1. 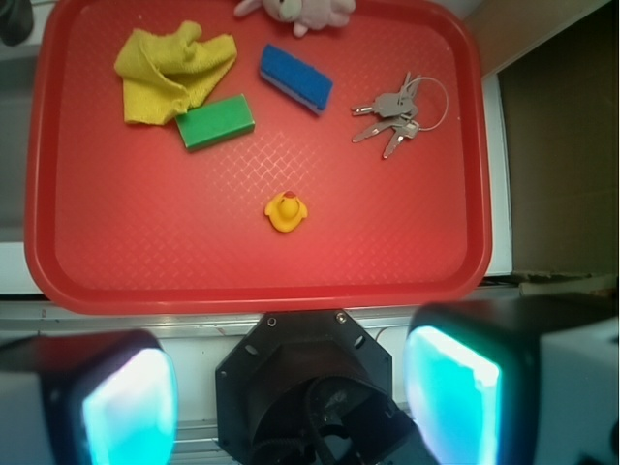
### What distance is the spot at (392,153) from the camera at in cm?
29.7 cm

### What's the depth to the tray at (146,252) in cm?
25.7 cm

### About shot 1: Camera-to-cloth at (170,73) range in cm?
24.1 cm

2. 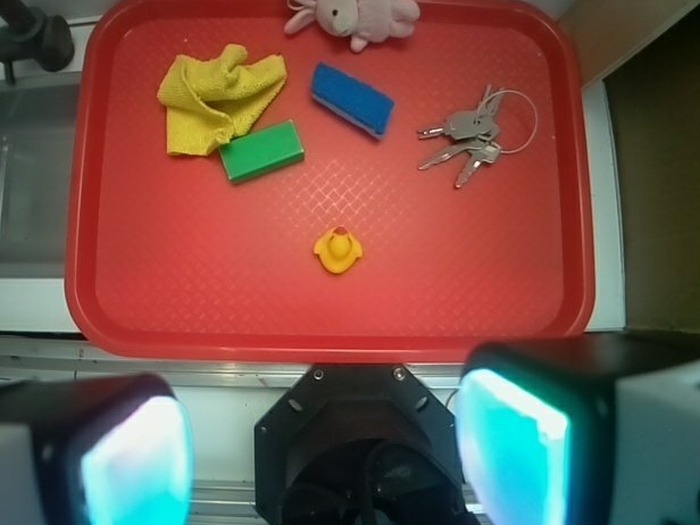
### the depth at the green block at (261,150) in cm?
27.6 cm

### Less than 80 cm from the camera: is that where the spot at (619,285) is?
yes

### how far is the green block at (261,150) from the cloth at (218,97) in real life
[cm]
4.7 cm

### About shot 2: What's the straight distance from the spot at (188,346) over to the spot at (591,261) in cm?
31.0 cm

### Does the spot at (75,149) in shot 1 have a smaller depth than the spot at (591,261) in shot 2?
yes

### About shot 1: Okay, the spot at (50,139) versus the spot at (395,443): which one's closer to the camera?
the spot at (395,443)

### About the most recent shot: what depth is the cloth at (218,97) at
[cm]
25.8 cm

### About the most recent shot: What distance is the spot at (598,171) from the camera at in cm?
31.9 cm

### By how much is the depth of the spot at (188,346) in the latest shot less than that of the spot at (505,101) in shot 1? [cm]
6.8 cm

